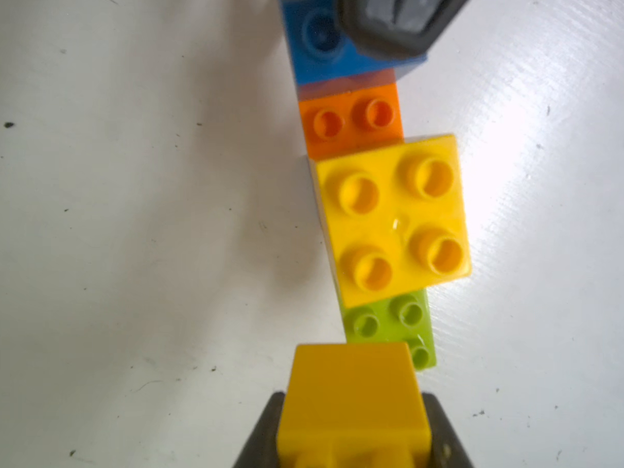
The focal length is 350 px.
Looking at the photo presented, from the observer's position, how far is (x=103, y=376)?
18.4 centimetres

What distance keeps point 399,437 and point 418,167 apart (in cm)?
5.9

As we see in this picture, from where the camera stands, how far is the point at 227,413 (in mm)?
192

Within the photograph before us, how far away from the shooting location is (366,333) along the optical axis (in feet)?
0.365

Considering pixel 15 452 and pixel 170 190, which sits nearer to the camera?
pixel 170 190

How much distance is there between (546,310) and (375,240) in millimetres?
156

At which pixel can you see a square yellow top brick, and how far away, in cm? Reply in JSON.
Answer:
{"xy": [396, 212], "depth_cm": 9.2}

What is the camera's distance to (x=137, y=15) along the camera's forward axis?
0.492ft

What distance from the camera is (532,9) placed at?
15.1 cm

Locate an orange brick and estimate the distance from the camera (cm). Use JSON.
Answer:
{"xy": [350, 114], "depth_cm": 10.5}

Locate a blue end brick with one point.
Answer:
[316, 41]

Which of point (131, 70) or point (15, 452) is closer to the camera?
point (131, 70)

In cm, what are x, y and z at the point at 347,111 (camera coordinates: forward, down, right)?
(10.5, -3.6, 1.1)

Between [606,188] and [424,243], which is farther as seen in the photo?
[606,188]

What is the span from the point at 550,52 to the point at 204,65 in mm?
167

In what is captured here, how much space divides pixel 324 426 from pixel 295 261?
0.104 m

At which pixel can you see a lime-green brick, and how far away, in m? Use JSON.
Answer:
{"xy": [396, 324], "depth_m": 0.112}

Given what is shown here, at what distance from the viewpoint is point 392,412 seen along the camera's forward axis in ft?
0.249

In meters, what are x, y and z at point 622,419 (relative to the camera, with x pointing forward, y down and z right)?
(0.206, 0.114, 0.204)

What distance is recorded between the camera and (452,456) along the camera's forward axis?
0.225ft

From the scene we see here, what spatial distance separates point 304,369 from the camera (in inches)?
3.56
